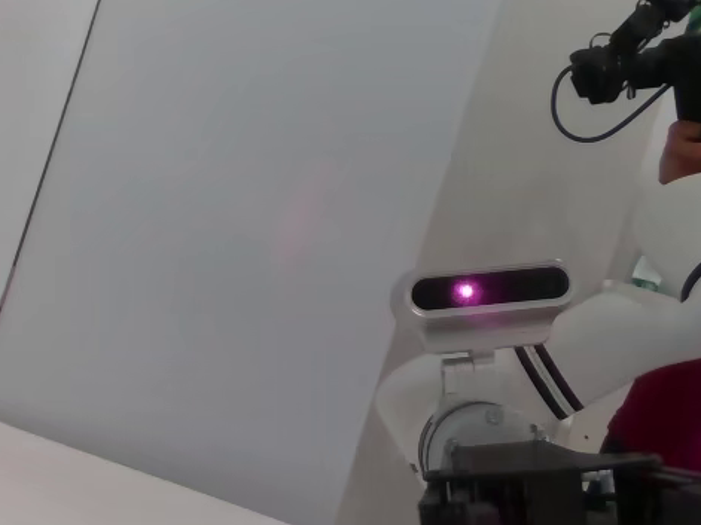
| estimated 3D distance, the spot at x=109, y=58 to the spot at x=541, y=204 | 1.163 metres |
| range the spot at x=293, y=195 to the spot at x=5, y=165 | 0.282 metres |
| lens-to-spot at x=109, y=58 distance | 0.932 metres |
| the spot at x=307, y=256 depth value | 0.941 metres |
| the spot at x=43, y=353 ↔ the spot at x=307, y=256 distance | 0.289 metres |
